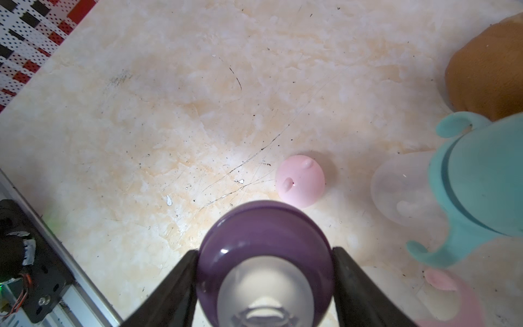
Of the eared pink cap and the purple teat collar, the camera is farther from the eared pink cap.
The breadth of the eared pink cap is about 2.5in.
